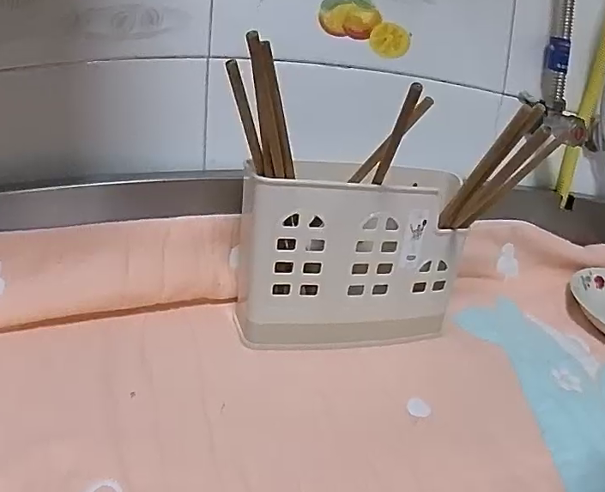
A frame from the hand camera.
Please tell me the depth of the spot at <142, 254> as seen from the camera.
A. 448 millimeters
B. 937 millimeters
A. 448 millimeters
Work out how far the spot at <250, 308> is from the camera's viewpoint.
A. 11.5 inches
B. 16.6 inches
B. 16.6 inches
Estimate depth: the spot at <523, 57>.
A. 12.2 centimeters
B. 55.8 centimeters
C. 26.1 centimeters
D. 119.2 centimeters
B. 55.8 centimeters
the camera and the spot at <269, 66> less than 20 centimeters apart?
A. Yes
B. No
B. No
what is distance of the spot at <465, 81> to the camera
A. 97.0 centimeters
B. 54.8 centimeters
B. 54.8 centimeters
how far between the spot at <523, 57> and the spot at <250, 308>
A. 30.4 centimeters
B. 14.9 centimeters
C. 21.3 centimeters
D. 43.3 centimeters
D. 43.3 centimeters
